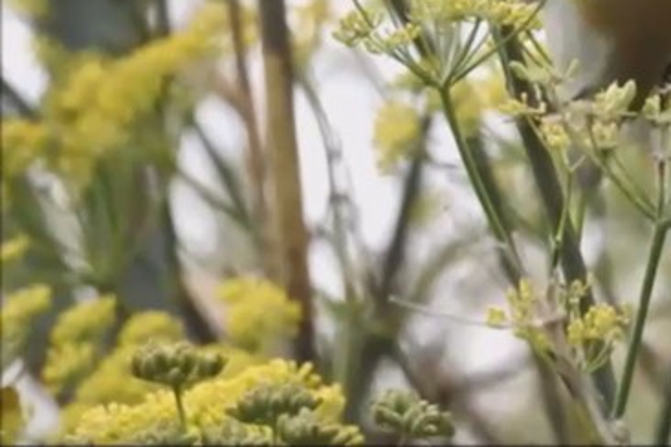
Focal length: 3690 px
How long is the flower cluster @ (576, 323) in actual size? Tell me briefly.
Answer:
2.7 cm.
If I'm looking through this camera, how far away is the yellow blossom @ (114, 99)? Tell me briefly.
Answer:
Somewhere near 113.1 cm.
